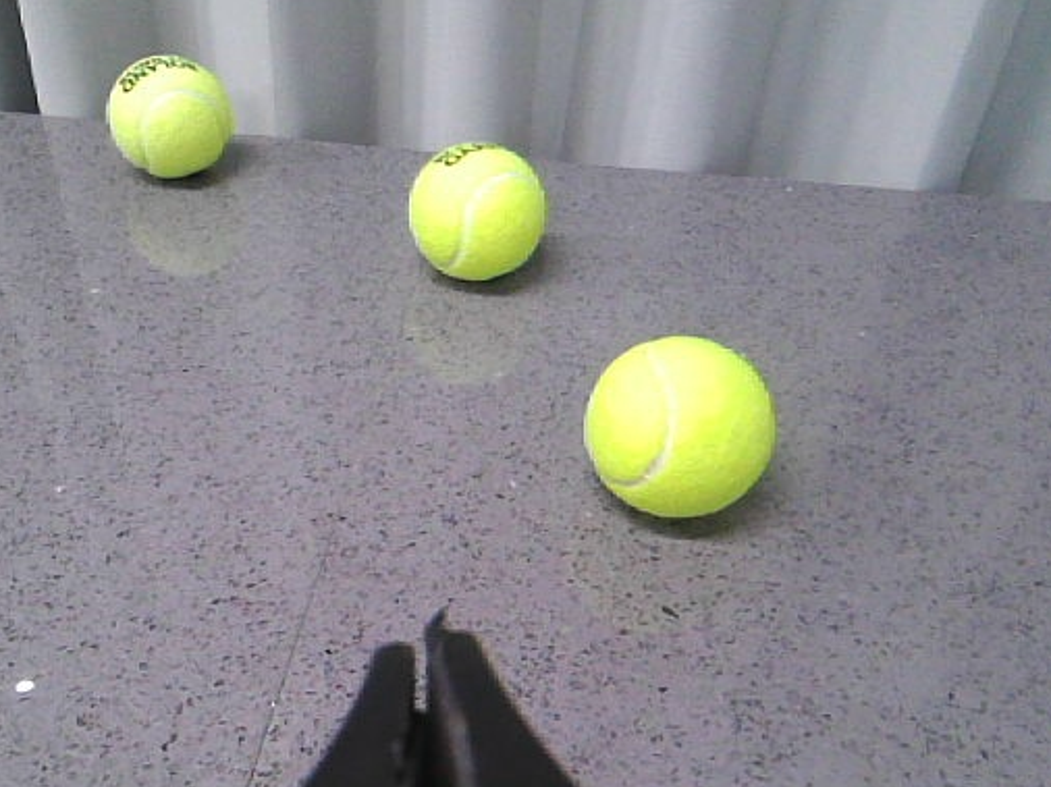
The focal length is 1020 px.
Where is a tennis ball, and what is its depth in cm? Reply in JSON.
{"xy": [680, 412], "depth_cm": 35.3}
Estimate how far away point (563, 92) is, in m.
0.65
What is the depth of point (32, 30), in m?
0.64
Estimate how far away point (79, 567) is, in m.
0.36
